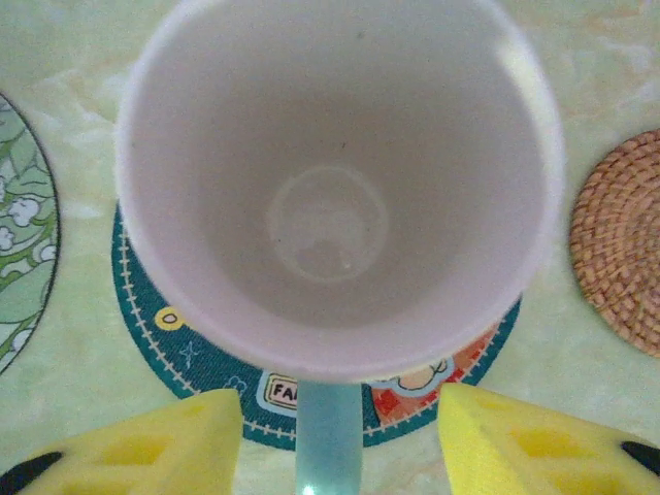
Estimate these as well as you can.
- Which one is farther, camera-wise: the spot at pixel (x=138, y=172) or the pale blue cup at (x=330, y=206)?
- the pale blue cup at (x=330, y=206)
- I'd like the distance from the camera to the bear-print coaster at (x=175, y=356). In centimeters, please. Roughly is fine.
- about 17 centimeters
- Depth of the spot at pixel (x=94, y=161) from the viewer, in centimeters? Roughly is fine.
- about 18 centimeters
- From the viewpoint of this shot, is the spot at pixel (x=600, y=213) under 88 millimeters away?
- no
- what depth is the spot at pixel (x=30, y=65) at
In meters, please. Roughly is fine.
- about 0.18 meters
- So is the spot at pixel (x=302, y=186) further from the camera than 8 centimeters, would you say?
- yes
